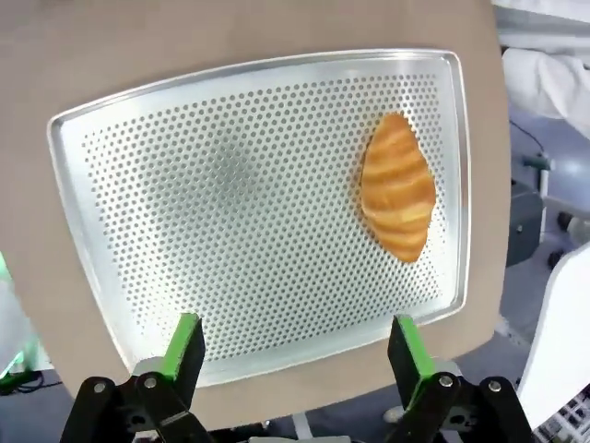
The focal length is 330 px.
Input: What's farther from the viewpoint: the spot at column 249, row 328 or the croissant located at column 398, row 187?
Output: the spot at column 249, row 328
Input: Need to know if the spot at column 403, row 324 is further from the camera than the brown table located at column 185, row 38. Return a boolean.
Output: false
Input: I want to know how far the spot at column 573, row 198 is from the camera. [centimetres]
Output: 162.4 centimetres
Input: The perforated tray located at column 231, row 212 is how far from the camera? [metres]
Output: 0.299 metres
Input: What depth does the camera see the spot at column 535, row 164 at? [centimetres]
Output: 137.1 centimetres
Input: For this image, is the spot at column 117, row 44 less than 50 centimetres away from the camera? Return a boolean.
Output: true
